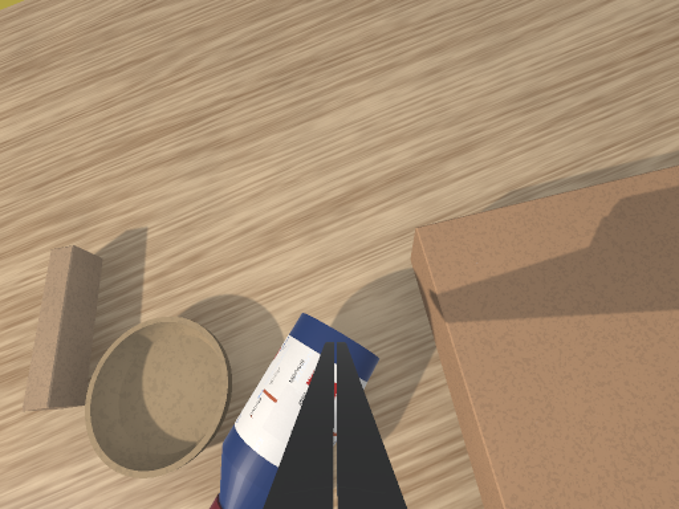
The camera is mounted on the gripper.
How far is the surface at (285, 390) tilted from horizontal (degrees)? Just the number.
13
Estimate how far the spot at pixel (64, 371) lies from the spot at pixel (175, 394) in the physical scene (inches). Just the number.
2.9
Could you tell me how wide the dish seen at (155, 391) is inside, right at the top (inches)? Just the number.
3.4
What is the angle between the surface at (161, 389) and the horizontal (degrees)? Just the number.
0
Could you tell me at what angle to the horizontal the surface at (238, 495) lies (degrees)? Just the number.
31
